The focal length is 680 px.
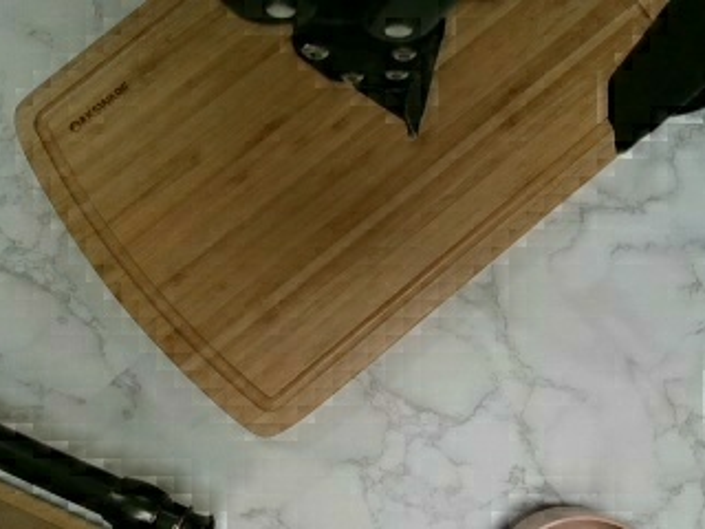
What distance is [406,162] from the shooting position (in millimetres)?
471

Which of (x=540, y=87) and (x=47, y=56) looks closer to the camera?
(x=540, y=87)

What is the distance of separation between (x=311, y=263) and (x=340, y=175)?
65mm

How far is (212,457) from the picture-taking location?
1.528 feet

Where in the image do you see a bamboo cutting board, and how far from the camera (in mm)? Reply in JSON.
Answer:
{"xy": [296, 232], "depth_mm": 466}

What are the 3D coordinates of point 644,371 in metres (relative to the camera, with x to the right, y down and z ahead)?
(0.201, 0.074, 0.460)

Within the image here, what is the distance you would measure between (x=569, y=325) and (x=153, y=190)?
0.302 meters

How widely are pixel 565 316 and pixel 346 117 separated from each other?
0.206 meters

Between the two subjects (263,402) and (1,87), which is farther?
(1,87)

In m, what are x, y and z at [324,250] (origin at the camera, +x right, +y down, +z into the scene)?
(-0.019, -0.010, 0.464)

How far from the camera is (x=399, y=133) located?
1.552ft

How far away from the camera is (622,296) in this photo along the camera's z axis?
467 mm

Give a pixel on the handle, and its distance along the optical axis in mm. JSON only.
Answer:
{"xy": [42, 474], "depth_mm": 381}

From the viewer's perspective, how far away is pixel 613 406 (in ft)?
1.502

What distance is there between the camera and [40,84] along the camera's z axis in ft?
1.645

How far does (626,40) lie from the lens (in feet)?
1.572

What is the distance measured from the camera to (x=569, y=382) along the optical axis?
461mm

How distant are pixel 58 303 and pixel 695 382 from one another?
1.452ft
